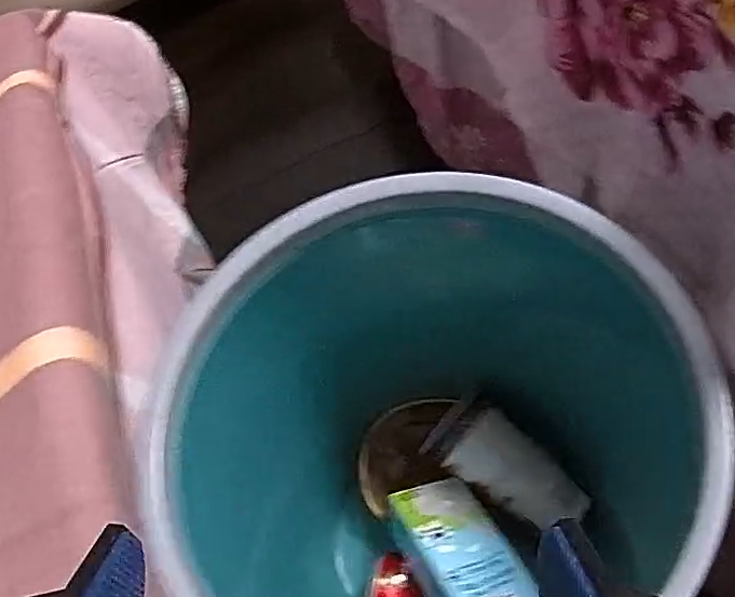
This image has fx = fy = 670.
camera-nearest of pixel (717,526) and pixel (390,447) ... pixel (717,526)
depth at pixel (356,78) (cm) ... 106.3
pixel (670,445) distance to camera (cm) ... 25.6
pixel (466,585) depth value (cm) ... 34.8
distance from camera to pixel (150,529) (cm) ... 22.8
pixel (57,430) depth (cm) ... 21.3
